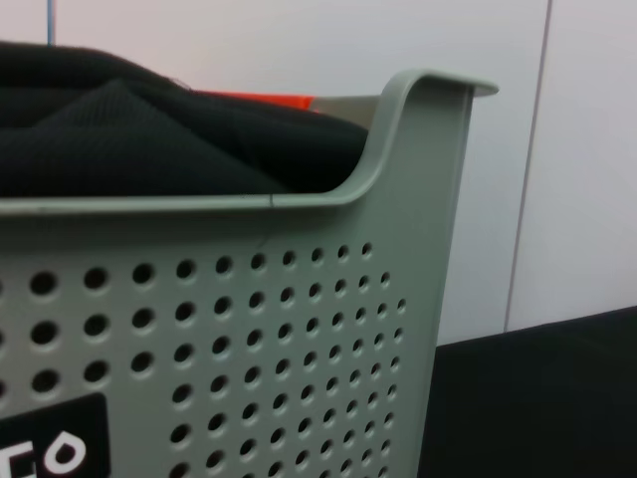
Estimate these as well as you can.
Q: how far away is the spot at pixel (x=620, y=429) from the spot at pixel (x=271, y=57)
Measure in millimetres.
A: Just about 369 mm.
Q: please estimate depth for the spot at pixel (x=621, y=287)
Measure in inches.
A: 26.3 in or so.
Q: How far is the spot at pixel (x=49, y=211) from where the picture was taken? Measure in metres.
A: That's 0.111 m.
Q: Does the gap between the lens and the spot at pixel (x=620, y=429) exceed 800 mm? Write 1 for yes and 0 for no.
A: 0
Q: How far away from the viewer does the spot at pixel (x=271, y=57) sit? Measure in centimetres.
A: I'd say 40.8 cm.
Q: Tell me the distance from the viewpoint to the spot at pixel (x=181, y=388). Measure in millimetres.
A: Close to 149 mm.
